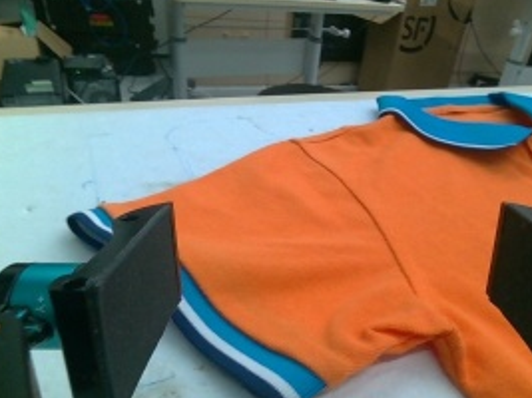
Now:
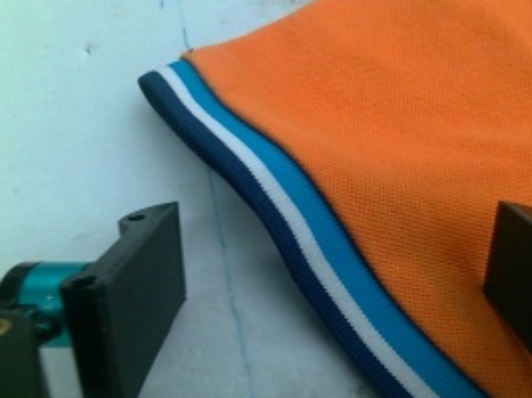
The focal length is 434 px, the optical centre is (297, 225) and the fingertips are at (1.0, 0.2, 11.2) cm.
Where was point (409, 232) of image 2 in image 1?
[232, 281]
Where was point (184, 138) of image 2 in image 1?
[96, 247]
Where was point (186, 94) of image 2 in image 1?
[100, 222]
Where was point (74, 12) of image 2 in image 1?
[21, 190]
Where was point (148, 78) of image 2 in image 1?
[75, 216]
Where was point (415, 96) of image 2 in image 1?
[240, 226]
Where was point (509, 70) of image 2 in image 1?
[295, 214]
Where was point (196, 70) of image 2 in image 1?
[106, 213]
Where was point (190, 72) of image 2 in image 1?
[102, 213]
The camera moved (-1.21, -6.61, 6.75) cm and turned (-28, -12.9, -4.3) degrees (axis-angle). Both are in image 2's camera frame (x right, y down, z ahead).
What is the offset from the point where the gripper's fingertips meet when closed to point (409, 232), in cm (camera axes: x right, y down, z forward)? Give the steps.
Same point in image 1: (232, 281)
Lens distortion: small
Without the rotation = (232, 281) rotated by (28, 12.9, 4.3) degrees = (335, 60)
Disparity in y = 60 - 232 = -172 px
Pixels from centre = 60 - 225 = -165 px
Depth = (focal length * move down - pixels from centre * move ahead) / disparity = (434 * (-6.61) - (-165) * 6.75) / (-172) = (-2868.74 - (-1113.75)) / (-172) = -1754.99 / (-172) = 10.2 cm
Right of the camera = (x - centre x) * depth / focal length = (409 - 297) * 10.2 / 434 = 2.6 cm
Down from the camera = (y - centre y) * depth / focal length = (232 - 225) * 10.2 / 434 = 0.2 cm
Offset = (right, down, depth) - fingertips = (2.6, 0.2, 10.2) - (1.0, 0.2, 11.2) = (1.6, 0.0, -1.0) cm
Between the fingers? yes
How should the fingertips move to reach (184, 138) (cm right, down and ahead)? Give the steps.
Same point in image 1: (96, 247)
Lens distortion: small
Without the rotation = (96, 247) rotated by (28, 12.9, 4.3) degrees = (199, 15)
Disparity in y = 15 - 138 = -123 px
Pixels from centre = 15 - 225 = -210 px
Depth = (focal length * move down - pixels from centre * move ahead) / disparity = (434 * (-6.61) - (-210) * 6.75) / (-123) = (-2868.74 - (-1417.5)) / (-123) = -1451.24 / (-123) = 11.8 cm
Right of the camera = (x - centre x) * depth / focal length = (184 - 297) * 11.8 / 434 = -3.1 cm
Down from the camera = (y - centre y) * depth / focal length = (138 - 225) * 11.8 / 434 = -2.4 cm
Offset = (right, down, depth) - fingertips = (-3.1, -2.4, 11.8) - (1.0, 0.2, 11.2) = (-4.1, -2.6, 0.6) cm
Between the fingers? no
